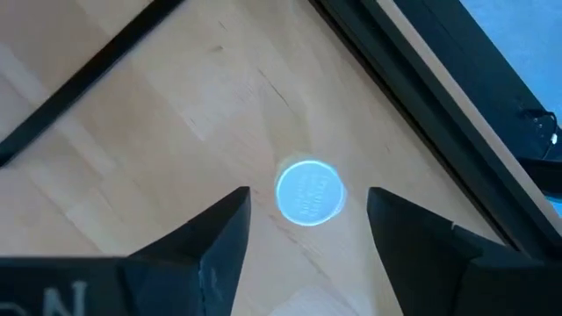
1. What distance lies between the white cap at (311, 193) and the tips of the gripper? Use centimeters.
0.5
